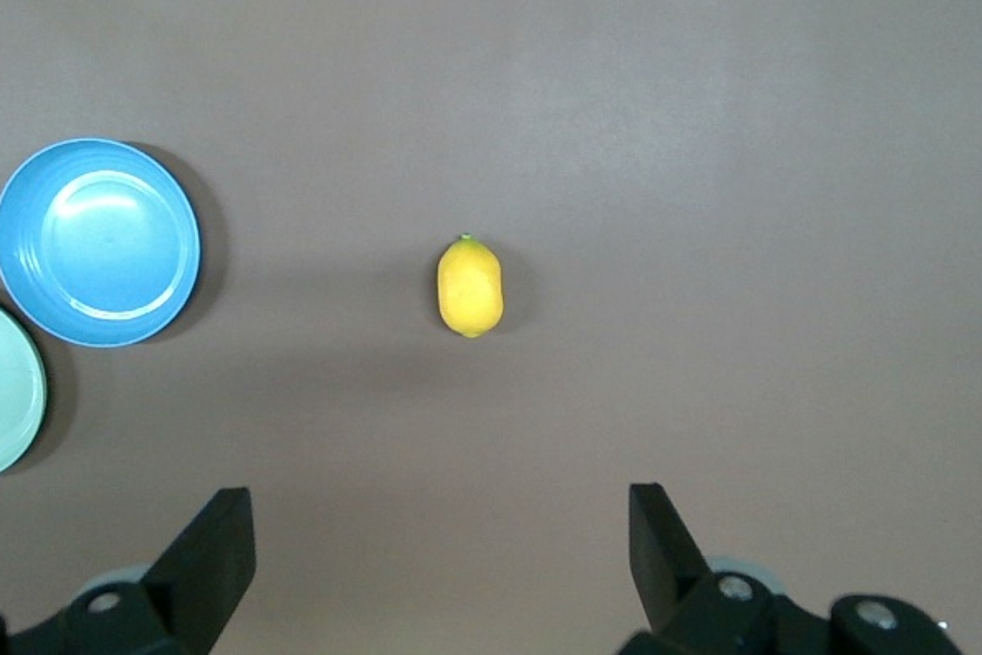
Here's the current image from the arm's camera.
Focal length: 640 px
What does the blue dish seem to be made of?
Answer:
Smooth, shiny plastic
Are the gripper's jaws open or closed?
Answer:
Open
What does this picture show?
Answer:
A yellow lemon and two plates, one blue and one pale green, sit on a plain grey surface, with the dark fingers of a gripper at the bottom edge.
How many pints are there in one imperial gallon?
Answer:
Eight pints
Please say distance from gripper finger tip until the lemon at (x=470, y=286). Use inches. Use a full sentence.
Answer:
From the fingertips, the distance to the lemon at (x=470, y=286) comes to 14.9 inches.
